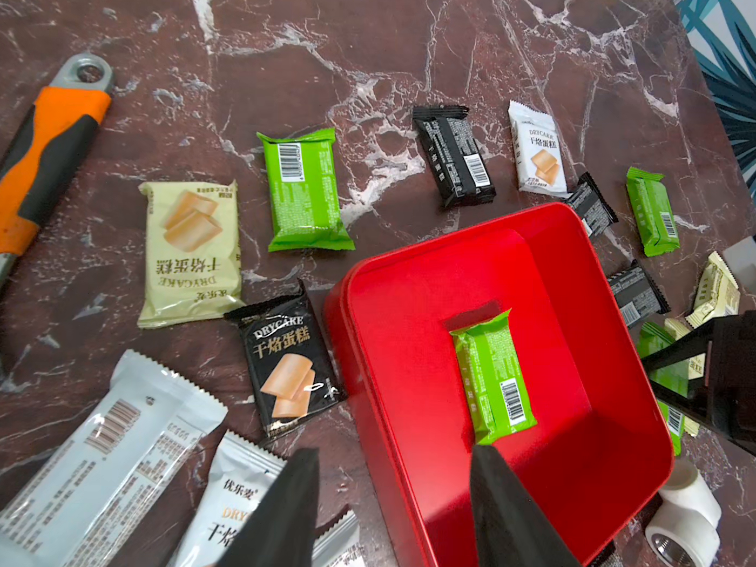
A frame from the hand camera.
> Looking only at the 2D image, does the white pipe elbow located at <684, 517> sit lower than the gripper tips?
yes
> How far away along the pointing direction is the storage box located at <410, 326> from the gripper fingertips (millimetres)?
142 mm
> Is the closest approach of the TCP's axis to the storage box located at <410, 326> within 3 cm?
no
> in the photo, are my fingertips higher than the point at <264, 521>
yes
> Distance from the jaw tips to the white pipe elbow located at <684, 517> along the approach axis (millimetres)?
97 mm
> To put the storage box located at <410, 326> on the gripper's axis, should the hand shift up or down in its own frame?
down
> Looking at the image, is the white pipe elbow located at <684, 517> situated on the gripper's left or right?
right
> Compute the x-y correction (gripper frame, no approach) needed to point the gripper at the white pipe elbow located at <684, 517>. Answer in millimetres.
218 mm to the right, 198 mm down
